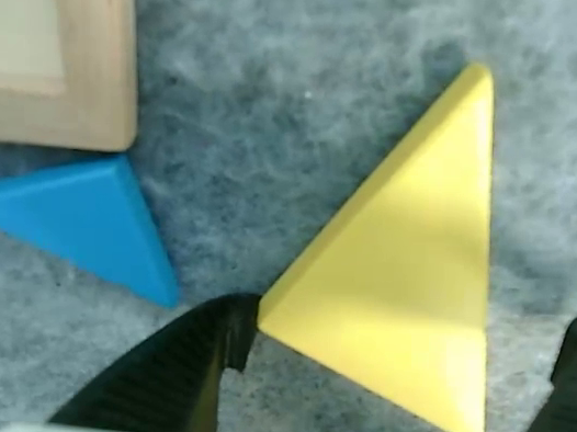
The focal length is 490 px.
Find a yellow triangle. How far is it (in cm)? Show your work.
Pixel: (382, 302)
Endpoints: (305, 250), (487, 255)
Apparent size = sqrt((487 - 305)^2 + (255 - 250)^2) = 182 px
Actual size: about 3.6 cm
Distance from the camera = focal length * actual size / apparent size = 490 * 3.6 / 182 = 9.7 cm
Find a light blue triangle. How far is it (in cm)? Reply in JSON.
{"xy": [81, 212], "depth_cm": 9.4}
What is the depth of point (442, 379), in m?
0.112
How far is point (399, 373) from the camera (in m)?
0.111
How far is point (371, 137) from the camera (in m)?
0.095
